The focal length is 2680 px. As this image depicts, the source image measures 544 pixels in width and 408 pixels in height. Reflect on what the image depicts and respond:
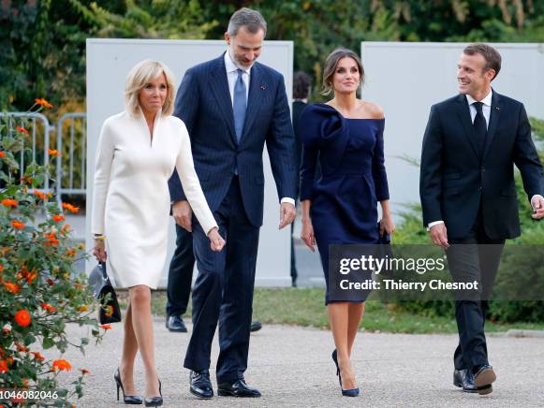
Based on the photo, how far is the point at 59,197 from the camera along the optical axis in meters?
28.7

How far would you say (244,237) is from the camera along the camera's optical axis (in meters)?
14.5

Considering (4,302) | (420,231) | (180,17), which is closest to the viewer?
(4,302)

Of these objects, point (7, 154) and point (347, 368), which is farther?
point (347, 368)

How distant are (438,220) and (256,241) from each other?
39.8 inches

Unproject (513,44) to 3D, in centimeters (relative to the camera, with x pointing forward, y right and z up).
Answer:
(2536, 229, 151)

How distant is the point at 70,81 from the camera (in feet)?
130

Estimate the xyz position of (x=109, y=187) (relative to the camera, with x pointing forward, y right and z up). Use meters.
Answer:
(13.24, -0.81, 0.08)

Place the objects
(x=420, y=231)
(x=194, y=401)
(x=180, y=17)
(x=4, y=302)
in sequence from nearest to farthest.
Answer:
(x=4, y=302), (x=194, y=401), (x=420, y=231), (x=180, y=17)

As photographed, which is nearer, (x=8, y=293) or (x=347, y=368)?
(x=8, y=293)

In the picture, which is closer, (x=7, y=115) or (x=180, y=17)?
(x=7, y=115)

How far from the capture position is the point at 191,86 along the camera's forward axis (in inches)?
570

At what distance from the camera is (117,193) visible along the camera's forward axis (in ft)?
43.0

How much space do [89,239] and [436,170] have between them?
10.5m

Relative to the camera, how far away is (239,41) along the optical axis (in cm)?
1425

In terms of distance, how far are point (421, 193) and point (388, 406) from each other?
5.28 ft

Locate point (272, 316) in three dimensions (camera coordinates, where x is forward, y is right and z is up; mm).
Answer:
(22172, 0, -935)

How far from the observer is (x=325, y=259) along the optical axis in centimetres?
1473

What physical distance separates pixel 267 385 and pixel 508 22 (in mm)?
33895

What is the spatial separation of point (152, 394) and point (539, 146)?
12.2 m

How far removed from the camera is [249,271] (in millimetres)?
14672

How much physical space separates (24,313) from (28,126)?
6.16 feet

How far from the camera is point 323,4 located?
44811 millimetres
